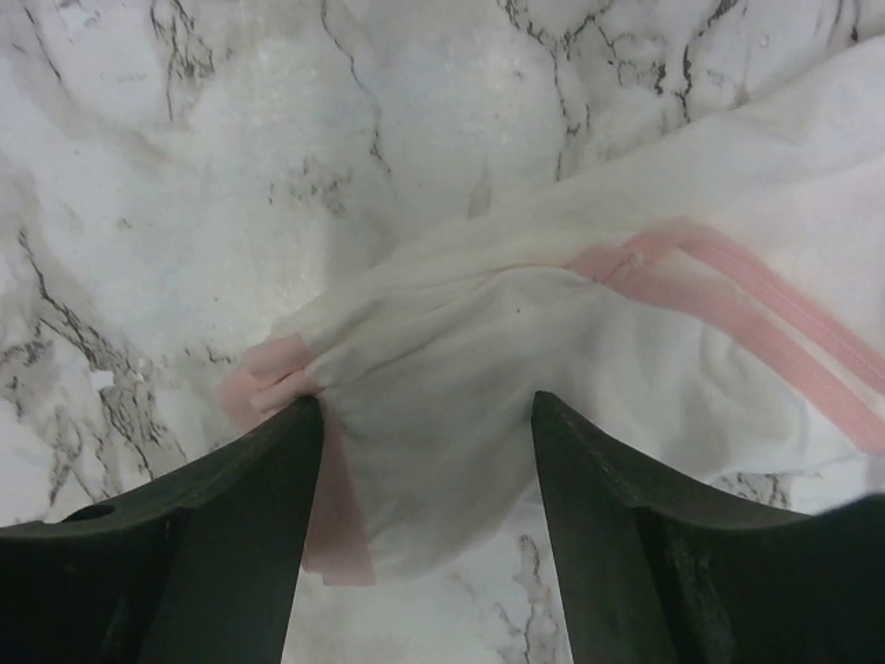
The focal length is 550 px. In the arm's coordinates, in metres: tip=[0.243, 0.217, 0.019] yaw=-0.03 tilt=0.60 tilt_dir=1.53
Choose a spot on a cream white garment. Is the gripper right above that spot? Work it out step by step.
Cream white garment: pixel (689, 289)
Going straight down, the gripper lands at: (424, 405)
Error right in the image ≈ 0.069 m
Error up in the image ≈ 0.032 m
Image right, in the arm's axes = (cos(yaw), sin(yaw)) = (cos(-0.03), sin(-0.03)) = (1.000, -0.030)
Image up, in the arm's axes = (-sin(yaw), cos(yaw)) = (0.030, 1.000)
Move = error right × image right + error up × image up = 0.069 × (1.000, -0.030) + 0.032 × (0.030, 1.000) = (0.070, 0.030) m
Goal = tip + move = (0.243, 0.217) + (0.070, 0.030) = (0.313, 0.247) m
Distance to move = √(0.070² + 0.030²) = 0.076 m
Lined up (within 0.02 m)? 0.076 ≥ 0.02, so no
